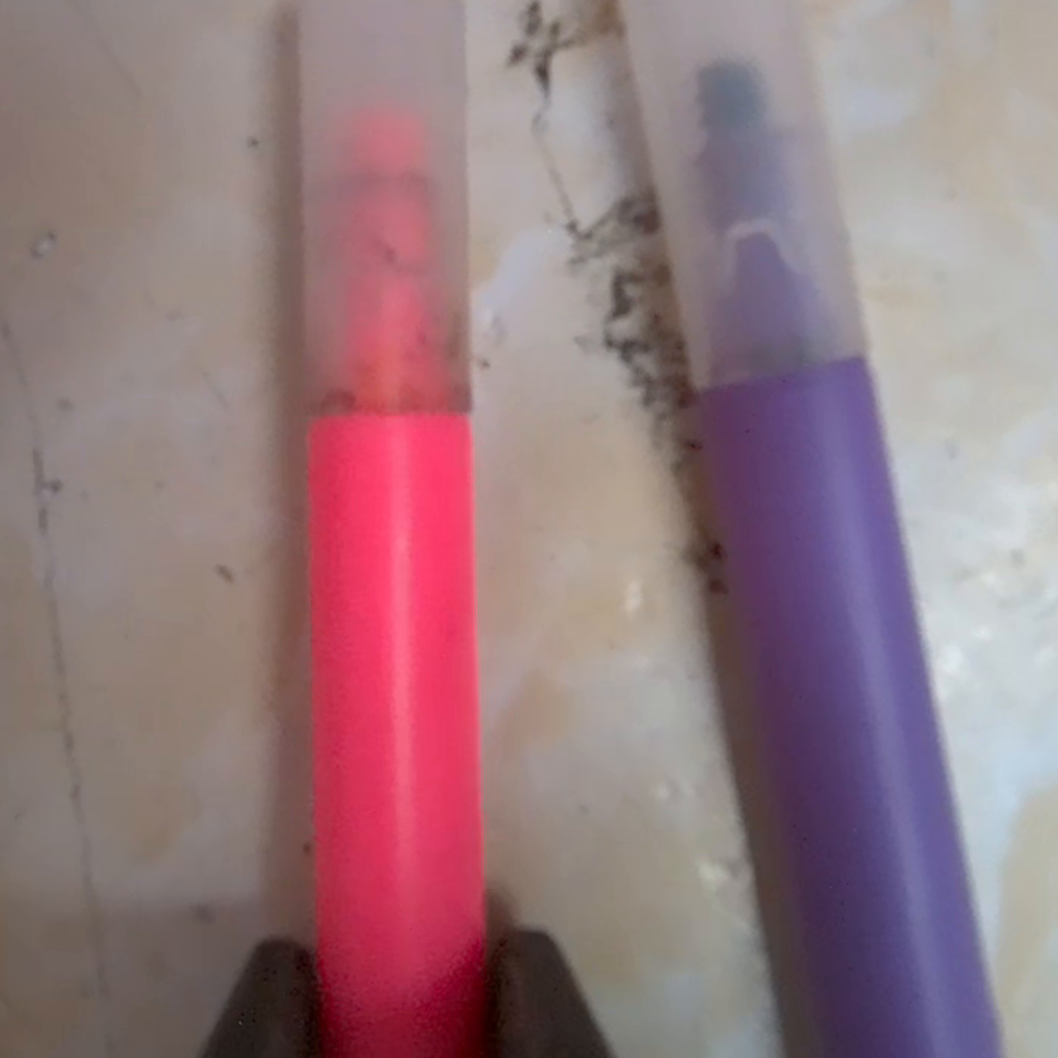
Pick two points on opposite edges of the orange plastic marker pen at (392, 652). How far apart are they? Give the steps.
Actual size: about 1.4 cm
Edge pixels: (312, 654), (474, 650)
Size in the image = sqrt((474 - 312)^2 + (654 - 650)^2) = 162 px
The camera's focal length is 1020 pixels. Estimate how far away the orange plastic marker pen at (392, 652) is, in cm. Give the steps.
Distance from the camera = focal length * actual size / size in the image = 1020 * 1.4 / 162 = 8.8 cm
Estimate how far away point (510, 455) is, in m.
0.098
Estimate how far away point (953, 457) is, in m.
0.096
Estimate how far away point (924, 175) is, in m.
0.097
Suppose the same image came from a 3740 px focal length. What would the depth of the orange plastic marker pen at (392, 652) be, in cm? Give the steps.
Distance from the camera = focal length * actual size / size in the image = 3740 * 1.4 / 162 = 32.3 cm
